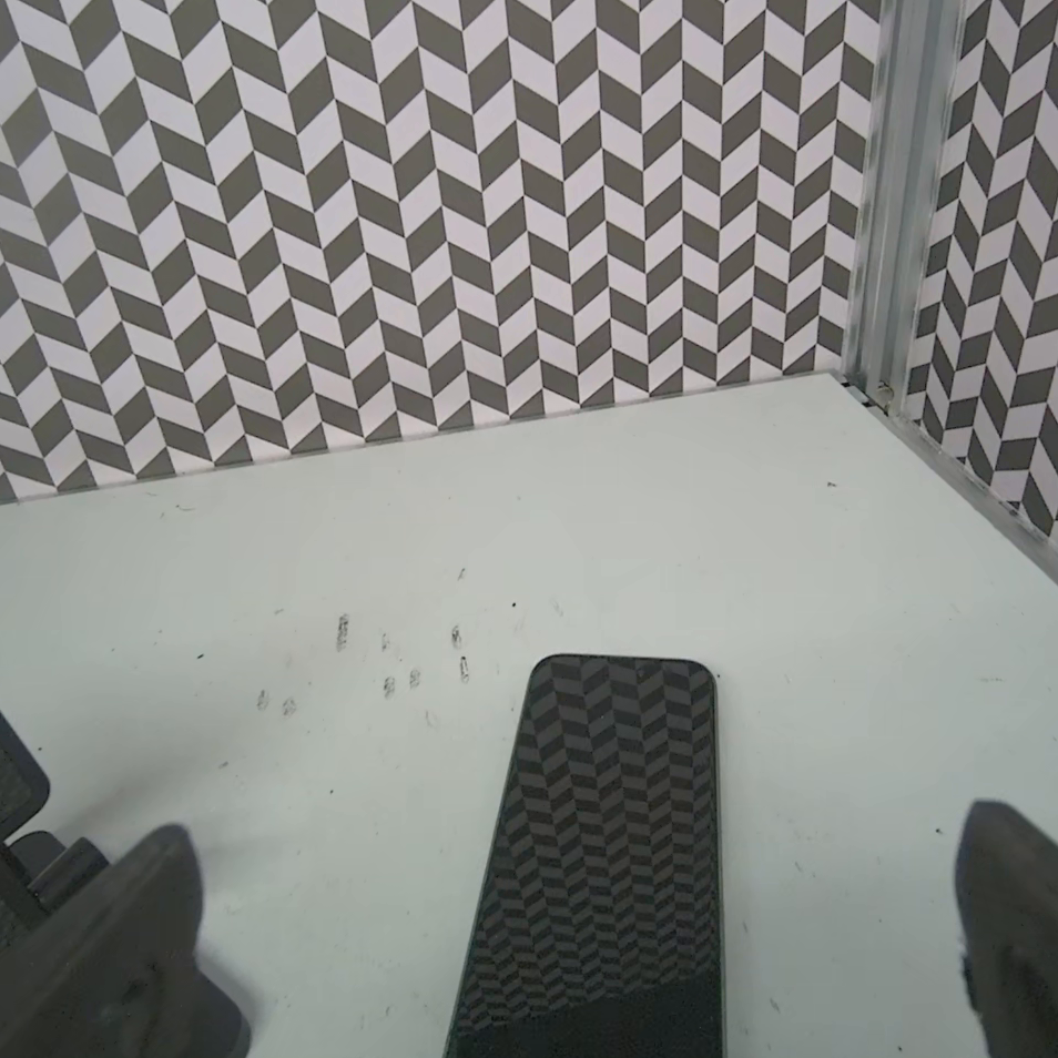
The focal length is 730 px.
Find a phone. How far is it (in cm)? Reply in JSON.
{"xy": [591, 969], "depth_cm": 24.3}
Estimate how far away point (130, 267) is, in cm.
52.5
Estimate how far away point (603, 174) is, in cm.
53.1
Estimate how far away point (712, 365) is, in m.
0.60
